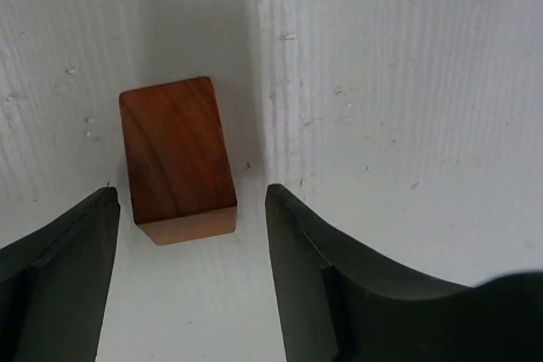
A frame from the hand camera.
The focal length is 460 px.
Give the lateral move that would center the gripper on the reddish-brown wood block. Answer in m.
Left: 0.005 meters
